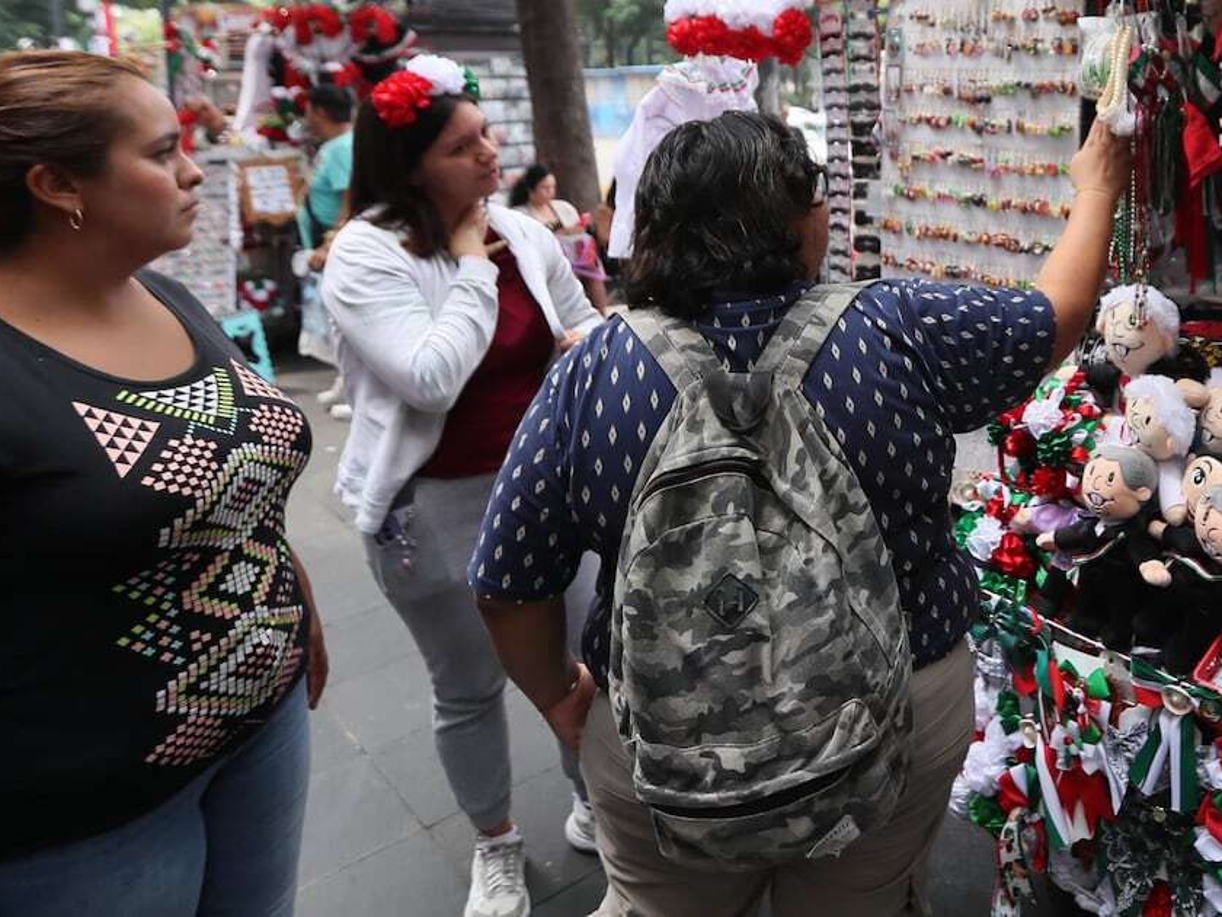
| spatial distance the camouflage backpack located at (755, 614) to the gray-haired plush doll located at (1110, 542) | 62.0 centimeters. |
| distance from camera to the gray-haired plush doll located at (1110, 542) | 145.8 centimeters. |
| the camouflage backpack located at (755, 614) camera depth | 96.6 centimeters. |
| line length point (739, 553) to point (18, 361) | 56.0 centimeters. |
